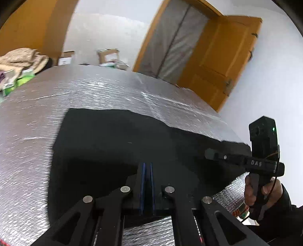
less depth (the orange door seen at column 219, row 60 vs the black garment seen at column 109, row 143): The black garment.
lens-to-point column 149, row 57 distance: 1614mm.
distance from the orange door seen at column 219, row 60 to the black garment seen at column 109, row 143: 1528mm.
